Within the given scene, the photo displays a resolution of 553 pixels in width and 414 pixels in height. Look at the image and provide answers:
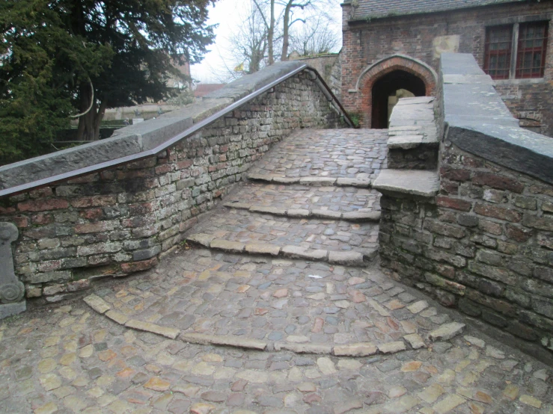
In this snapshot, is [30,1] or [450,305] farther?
[30,1]

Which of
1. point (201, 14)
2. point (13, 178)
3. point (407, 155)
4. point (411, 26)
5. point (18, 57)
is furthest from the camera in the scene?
point (411, 26)

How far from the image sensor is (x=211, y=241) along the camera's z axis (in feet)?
13.7

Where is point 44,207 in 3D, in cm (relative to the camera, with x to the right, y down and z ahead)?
(-204, 0, 338)

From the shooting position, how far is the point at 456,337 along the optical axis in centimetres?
283

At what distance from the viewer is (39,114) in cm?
759

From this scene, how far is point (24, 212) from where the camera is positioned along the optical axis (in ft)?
10.9

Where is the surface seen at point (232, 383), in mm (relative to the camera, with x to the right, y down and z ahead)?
(-289, 1160, 2520)

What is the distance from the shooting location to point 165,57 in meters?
10.7

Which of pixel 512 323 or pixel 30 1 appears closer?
pixel 512 323

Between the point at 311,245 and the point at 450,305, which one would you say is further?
the point at 311,245

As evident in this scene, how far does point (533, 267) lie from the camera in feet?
8.23

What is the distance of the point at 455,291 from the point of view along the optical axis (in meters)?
3.00

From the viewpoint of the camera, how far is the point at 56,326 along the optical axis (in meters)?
3.23

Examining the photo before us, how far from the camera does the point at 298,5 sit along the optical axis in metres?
20.8

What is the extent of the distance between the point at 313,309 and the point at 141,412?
143cm

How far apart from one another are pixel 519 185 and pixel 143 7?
383 inches

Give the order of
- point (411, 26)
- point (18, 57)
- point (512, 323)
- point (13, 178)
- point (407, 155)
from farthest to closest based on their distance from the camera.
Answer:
point (411, 26)
point (18, 57)
point (407, 155)
point (13, 178)
point (512, 323)

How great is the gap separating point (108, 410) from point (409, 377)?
6.24 ft

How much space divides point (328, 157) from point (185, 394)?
173 inches

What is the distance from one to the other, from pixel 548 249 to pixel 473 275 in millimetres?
568

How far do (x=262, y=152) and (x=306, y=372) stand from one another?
4.28 m

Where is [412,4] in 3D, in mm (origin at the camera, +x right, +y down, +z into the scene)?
(4848, -7233, 13688)
